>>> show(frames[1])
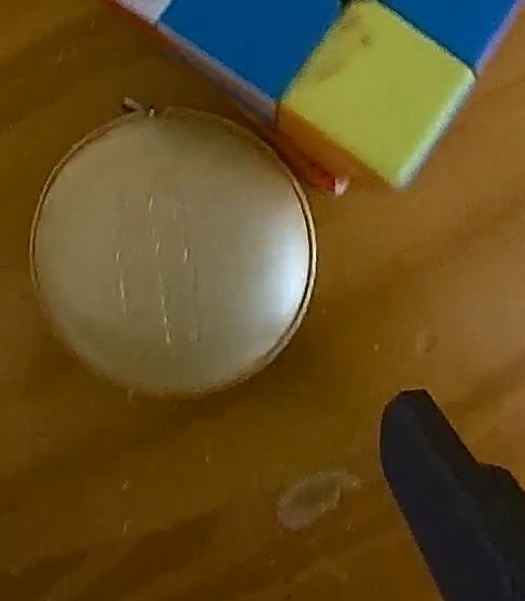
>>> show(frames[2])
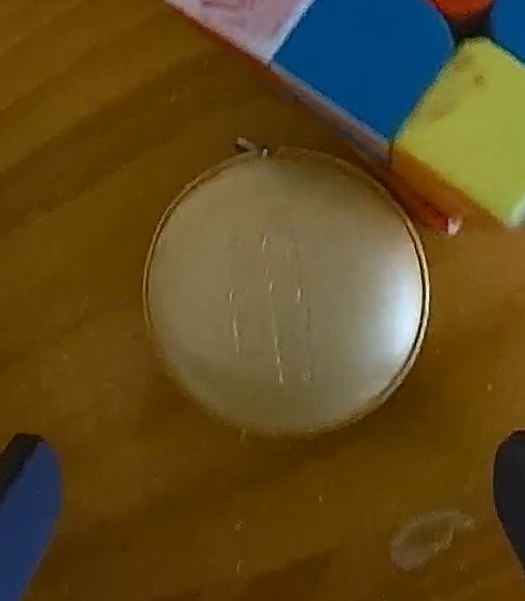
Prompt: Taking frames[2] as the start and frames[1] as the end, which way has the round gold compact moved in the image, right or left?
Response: Left

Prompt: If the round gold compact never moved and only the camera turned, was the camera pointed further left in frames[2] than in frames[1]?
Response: Yes

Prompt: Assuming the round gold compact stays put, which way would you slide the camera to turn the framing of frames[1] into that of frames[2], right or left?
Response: Left

